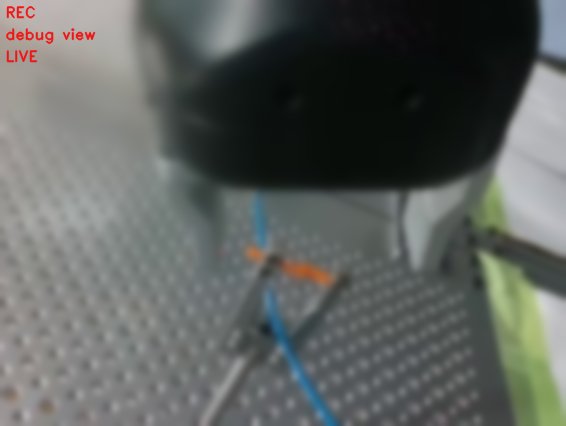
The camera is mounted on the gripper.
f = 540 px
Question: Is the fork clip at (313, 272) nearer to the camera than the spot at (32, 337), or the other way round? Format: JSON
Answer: {"value": "fork clip at (313, 272)"}

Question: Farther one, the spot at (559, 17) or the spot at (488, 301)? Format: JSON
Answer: {"value": "spot at (559, 17)"}

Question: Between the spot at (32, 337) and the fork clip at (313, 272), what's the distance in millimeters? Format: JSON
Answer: {"value_mm": 197}

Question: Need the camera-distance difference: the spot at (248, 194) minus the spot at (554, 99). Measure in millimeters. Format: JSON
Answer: {"value_mm": -531}

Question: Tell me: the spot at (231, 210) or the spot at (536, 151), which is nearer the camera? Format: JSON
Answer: {"value": "spot at (231, 210)"}

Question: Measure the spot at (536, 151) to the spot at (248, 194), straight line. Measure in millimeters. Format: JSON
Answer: {"value_mm": 502}

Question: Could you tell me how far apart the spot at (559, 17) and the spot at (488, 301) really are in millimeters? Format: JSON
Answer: {"value_mm": 859}

